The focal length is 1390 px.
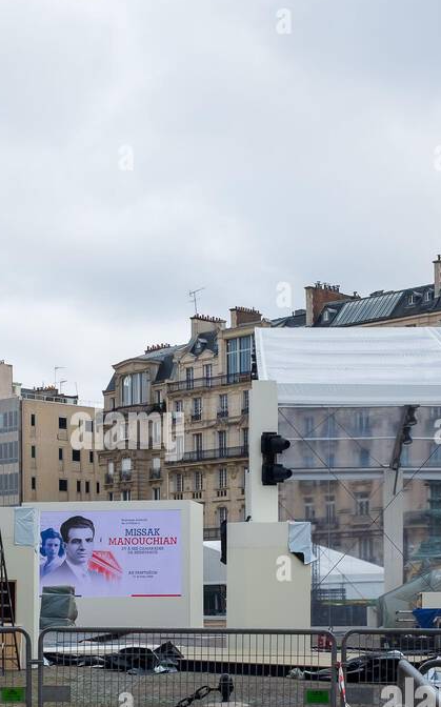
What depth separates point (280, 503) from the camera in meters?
26.7

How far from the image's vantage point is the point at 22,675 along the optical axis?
12.4 metres

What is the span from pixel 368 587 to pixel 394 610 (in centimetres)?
72

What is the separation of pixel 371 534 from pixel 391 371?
10.4 ft

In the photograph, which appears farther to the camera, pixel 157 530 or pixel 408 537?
pixel 157 530

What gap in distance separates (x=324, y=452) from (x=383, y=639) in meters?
10.2

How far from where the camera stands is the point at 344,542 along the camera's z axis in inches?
1057

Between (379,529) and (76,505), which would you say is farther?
(76,505)

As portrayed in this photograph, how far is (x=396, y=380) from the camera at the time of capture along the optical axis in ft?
87.4

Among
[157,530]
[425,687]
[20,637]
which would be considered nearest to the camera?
[425,687]

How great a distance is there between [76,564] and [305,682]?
76.9ft

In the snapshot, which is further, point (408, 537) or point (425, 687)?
point (408, 537)

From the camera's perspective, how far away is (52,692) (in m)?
11.4

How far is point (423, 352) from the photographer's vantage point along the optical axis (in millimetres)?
28564

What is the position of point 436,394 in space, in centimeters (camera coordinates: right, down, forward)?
(403, 77, 2648)

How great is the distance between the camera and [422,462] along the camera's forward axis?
27304 millimetres

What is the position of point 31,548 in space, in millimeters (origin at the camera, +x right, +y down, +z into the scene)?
(-3615, 3722, 26322)

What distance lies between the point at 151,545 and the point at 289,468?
914 cm

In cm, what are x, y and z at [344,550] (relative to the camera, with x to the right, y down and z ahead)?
(239, 379, 2675)

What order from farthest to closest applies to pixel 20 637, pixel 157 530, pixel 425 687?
pixel 157 530
pixel 20 637
pixel 425 687

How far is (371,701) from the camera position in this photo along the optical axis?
37.3 ft

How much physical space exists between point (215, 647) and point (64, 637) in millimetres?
2580

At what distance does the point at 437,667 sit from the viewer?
9.81 metres
